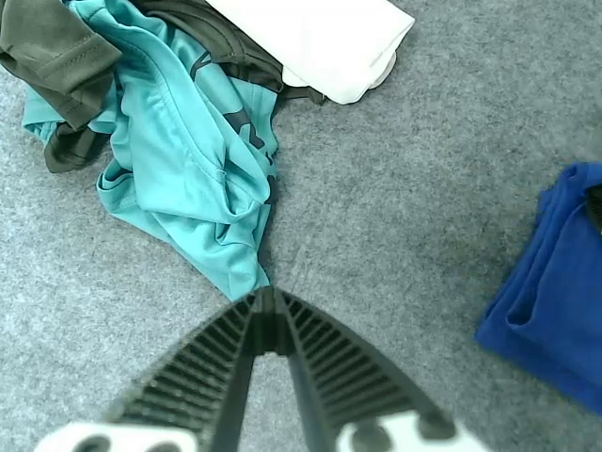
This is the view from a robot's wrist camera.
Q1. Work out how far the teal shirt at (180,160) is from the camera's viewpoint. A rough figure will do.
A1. 282 mm

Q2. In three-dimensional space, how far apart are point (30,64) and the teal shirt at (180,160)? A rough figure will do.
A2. 95 mm

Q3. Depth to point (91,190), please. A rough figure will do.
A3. 322 mm

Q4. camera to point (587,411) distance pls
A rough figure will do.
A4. 278 mm

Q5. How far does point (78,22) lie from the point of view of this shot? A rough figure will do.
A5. 229 mm

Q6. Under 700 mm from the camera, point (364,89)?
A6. yes

